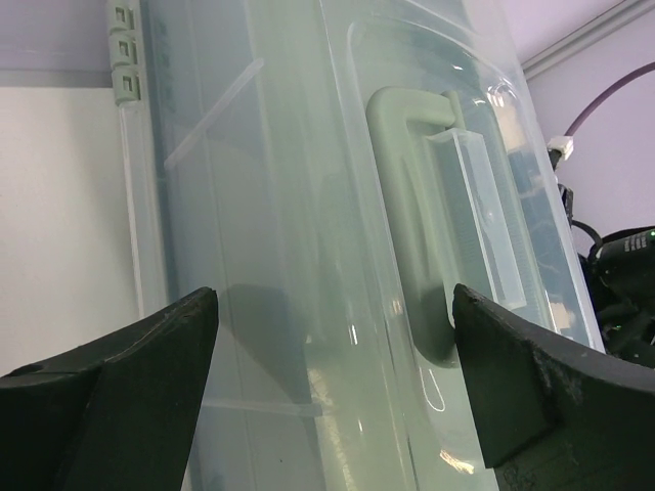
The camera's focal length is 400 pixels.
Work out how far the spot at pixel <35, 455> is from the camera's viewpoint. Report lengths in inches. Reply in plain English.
Roughly 2.5 in from the viewpoint.
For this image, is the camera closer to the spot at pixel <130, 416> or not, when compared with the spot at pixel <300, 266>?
Yes.
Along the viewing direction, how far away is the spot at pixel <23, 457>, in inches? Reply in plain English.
2.4 in from the camera.
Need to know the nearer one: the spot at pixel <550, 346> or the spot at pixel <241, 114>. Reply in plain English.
I'd say the spot at pixel <550, 346>.
